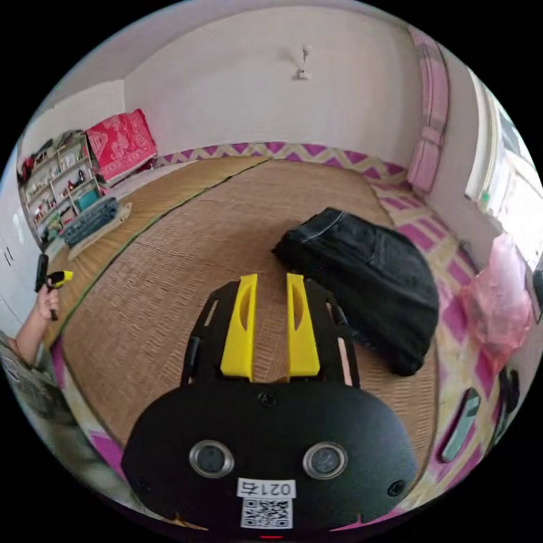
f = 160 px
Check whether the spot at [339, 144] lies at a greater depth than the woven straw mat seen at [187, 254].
Yes.
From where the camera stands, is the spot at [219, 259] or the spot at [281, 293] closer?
It's the spot at [281, 293].
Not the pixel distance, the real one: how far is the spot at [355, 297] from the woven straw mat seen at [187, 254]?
Just about 42.9 cm.
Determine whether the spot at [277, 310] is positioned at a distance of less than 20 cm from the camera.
No.
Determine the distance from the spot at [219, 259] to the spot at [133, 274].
Best guess: 26.6 cm.
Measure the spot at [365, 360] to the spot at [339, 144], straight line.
Around 174.4 cm, point to point.
